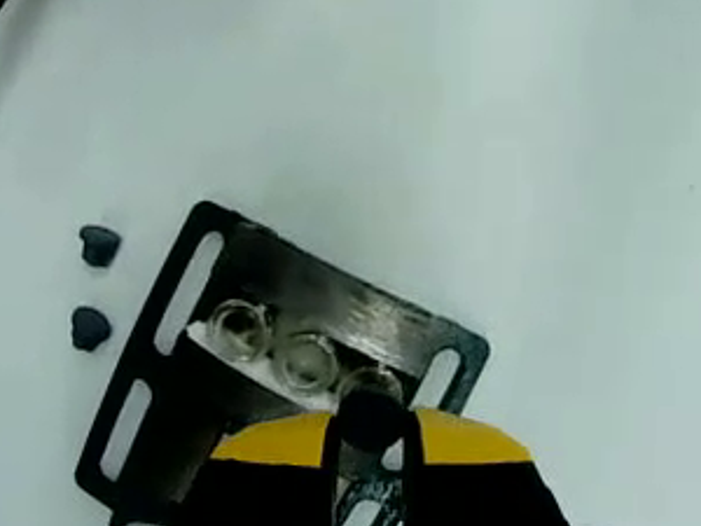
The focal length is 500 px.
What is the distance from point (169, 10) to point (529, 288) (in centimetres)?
21.5

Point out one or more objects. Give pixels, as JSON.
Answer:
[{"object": "end vial", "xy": [358, 375]}]

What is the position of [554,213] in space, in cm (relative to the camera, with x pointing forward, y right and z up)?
(20.6, 9.1, 2.0)

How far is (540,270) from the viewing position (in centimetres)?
20.5

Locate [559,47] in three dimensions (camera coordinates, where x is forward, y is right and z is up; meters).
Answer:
(0.210, 0.103, 0.102)

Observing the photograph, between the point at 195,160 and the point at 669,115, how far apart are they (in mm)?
235

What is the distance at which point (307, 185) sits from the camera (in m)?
0.206

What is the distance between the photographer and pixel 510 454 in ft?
0.291

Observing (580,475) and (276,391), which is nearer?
(276,391)

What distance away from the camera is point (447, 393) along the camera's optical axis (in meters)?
0.199

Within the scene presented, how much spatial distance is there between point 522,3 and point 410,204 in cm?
12.0

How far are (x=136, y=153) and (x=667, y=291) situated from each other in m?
0.258

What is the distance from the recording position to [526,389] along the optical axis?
20.3 cm

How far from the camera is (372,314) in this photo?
6.31 inches

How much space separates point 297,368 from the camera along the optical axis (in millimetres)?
153

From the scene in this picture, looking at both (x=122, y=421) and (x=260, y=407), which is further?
(x=122, y=421)

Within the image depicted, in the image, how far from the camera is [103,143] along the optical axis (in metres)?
0.206
